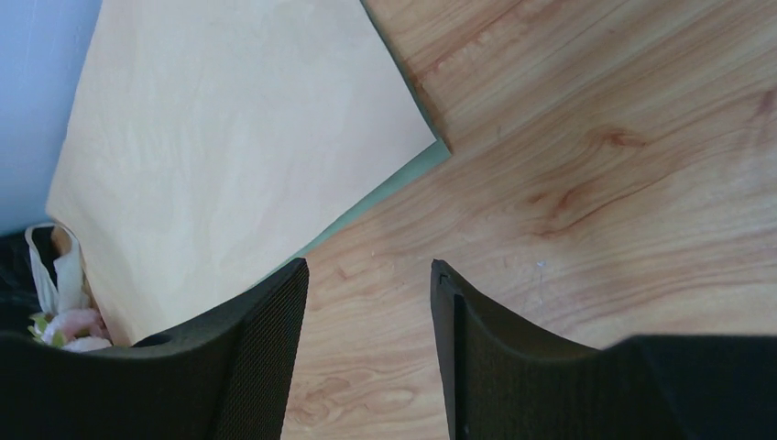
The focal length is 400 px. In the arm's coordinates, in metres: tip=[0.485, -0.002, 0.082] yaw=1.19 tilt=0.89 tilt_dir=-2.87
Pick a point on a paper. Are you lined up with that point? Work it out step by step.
Paper: pixel (246, 121)
Where the gripper would land if lowered vertically: (442, 239)
Gap right in the image ≈ -0.145 m
Gap up in the image ≈ 0.059 m
Image right, in the arm's axes = (cos(yaw), sin(yaw)) = (cos(1.19), sin(1.19)) = (0.372, 0.928)
Image up, in the arm's axes = (-sin(yaw), cos(yaw)) = (-0.928, 0.372)
Move = gap right · image right + gap up · image up = -0.145 · (0.372, 0.928) + 0.059 · (-0.928, 0.372) = (-0.109, -0.113) m
Goal = tip + move = (0.485, -0.002) + (-0.109, -0.113) = (0.376, -0.115) m
Length of the move = √((-0.109)² + (-0.113)²) = 0.157 m
Lined up (within 0.02 m)? 0.157 ≥ 0.02, so no
